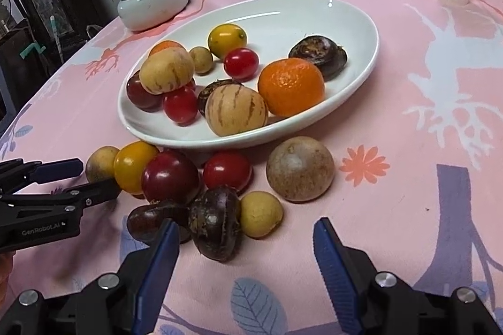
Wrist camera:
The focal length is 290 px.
1. Any idea how wide the larger tan fruit at (234,108) is (centimetres)? Answer in a sentence.
To fit around the larger tan fruit at (234,108), the fingers should spread 3.9 centimetres.
2. What distance is the red tomato at (229,168) from the camera at (centimetres)? Answer in a sentence.
From where the picture was taken, the red tomato at (229,168) is about 18.1 centimetres away.
3. Need depth of the larger tan fruit at (234,108) from the camera. [centimetres] Answer in a sentence.
Relative to the camera, the larger tan fruit at (234,108) sits at a depth of 17.3 centimetres.
